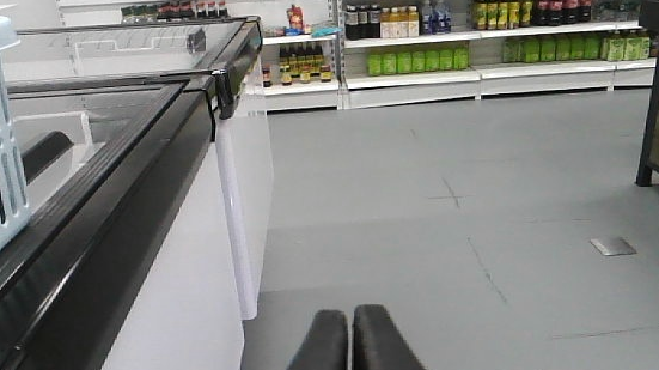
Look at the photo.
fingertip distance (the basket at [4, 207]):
385 millimetres
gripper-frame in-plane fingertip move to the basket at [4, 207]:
left by 237 millimetres, down by 89 millimetres
